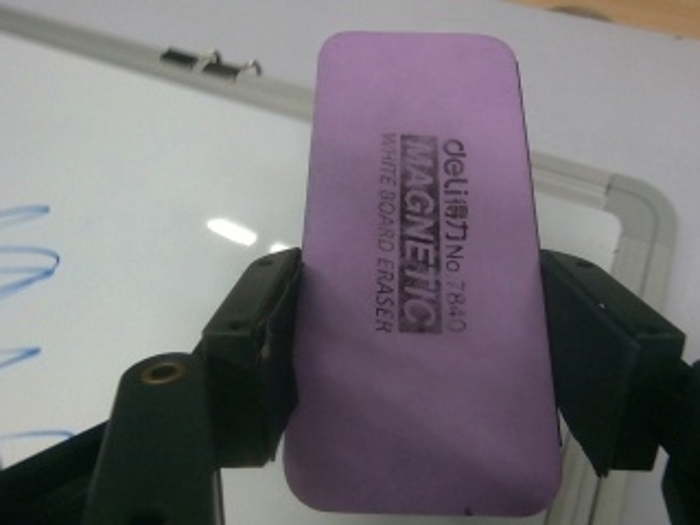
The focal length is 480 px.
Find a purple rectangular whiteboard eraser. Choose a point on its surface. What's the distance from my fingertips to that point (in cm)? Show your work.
Where the fingertips would meet: at (408, 289), depth: about 11.2 cm
Purple rectangular whiteboard eraser: at (421, 436), depth: about 8.0 cm
Forward = object depth - fingertip depth = 8.0 - 11.2 = -3.2 cm
Right of the fingertips: about 0.0 cm
Down from the fingertips: about 2.3 cm
Straight-line distance = sqrt(forward^2 + right^2 + down^2) = sqrt((-3.2)^2 + 0.0^2 + 2.3^2) = 3.9 cm
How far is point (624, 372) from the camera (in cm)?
6.7
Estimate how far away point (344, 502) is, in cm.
7.9
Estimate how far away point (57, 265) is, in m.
0.18
